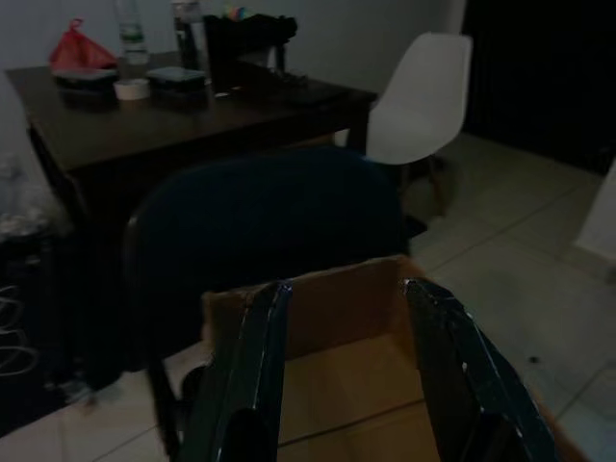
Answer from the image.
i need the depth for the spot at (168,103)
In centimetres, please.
89.4 centimetres

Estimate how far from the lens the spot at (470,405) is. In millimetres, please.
71 millimetres

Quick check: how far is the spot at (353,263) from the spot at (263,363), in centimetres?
53.8 centimetres

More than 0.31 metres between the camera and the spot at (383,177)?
Yes

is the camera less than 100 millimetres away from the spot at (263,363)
Yes

